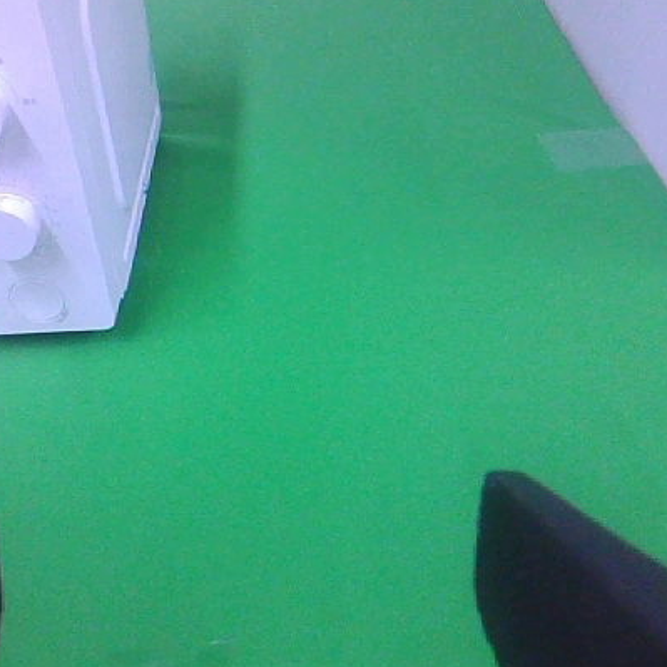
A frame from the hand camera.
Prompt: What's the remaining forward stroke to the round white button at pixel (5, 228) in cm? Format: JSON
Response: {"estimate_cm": 35.9}

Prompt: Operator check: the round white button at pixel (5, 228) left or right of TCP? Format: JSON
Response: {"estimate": "left"}

